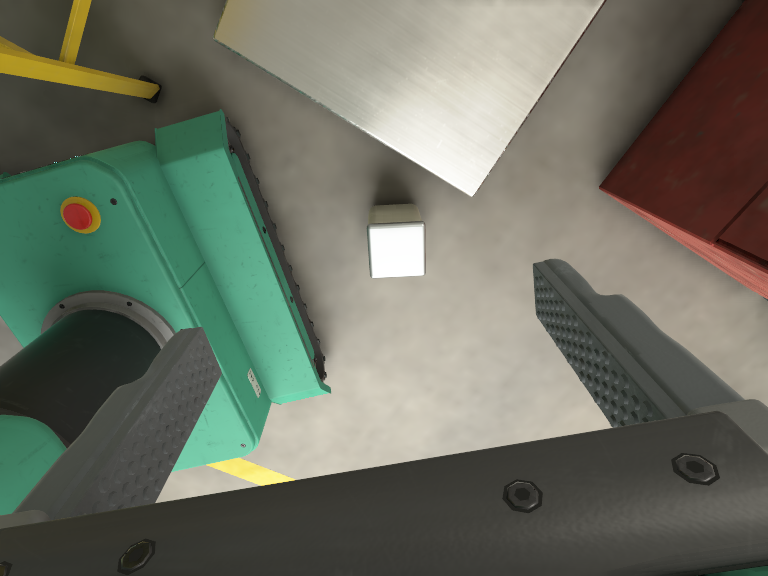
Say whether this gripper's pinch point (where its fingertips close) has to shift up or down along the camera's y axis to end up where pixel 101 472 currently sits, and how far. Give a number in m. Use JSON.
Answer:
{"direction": "down", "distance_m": 0.028}

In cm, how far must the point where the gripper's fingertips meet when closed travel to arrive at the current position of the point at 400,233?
55.3

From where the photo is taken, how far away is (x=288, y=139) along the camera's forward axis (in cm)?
75.8

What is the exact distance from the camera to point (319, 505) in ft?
0.197

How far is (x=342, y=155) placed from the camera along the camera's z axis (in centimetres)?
77.1

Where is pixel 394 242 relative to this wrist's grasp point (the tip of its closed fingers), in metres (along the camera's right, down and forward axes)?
(0.021, -0.082, 0.550)

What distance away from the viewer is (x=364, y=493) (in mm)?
60

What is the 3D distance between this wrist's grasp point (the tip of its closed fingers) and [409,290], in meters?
0.735

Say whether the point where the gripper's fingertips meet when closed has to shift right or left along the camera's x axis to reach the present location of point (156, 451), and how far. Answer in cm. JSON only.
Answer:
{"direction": "left", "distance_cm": 5.3}

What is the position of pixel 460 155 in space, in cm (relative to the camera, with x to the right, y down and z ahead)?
(11.9, -20.6, 69.7)

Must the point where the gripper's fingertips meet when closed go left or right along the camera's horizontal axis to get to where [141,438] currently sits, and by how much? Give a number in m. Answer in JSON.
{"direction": "left", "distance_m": 0.055}

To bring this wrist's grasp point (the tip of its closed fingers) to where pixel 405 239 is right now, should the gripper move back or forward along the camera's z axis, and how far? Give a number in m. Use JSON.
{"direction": "forward", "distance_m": 0.549}

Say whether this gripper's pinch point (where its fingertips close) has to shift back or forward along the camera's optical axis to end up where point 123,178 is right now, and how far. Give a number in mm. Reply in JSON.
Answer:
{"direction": "forward", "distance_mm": 407}

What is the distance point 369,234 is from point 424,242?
87mm

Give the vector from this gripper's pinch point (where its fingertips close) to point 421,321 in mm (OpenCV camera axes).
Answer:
(82, 57, 763)

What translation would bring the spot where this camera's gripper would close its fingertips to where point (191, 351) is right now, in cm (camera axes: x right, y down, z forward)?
(-5.5, 0.9, -1.2)

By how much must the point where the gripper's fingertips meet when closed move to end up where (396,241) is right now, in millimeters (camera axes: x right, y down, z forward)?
(24, -84, 550)

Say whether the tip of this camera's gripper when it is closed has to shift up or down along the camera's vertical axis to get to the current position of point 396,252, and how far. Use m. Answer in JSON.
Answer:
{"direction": "up", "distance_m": 0.067}

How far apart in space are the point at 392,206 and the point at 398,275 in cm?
13.7

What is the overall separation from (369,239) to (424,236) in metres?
0.086
